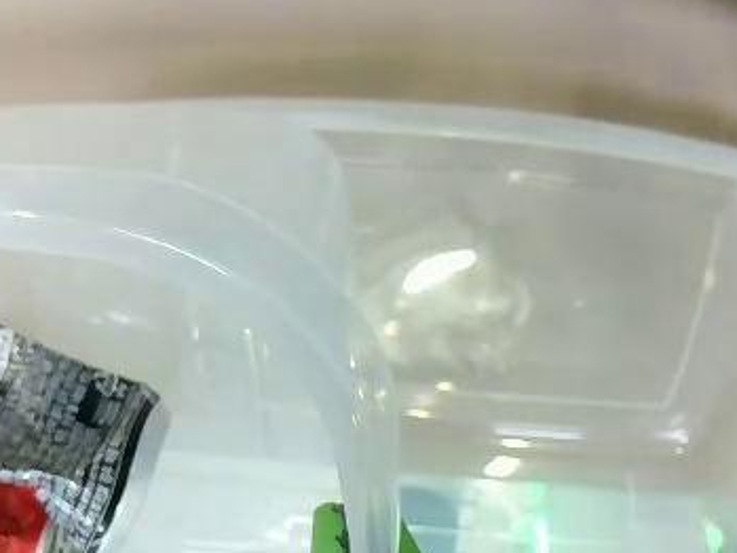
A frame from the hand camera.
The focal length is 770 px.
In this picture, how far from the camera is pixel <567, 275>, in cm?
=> 35.2 cm.
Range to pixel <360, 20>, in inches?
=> 12.2 in.
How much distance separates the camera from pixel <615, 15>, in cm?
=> 30.0 cm.
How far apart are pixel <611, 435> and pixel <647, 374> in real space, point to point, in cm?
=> 4.1 cm.
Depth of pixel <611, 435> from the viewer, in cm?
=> 38.8 cm.
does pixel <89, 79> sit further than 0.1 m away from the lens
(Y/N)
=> Y.
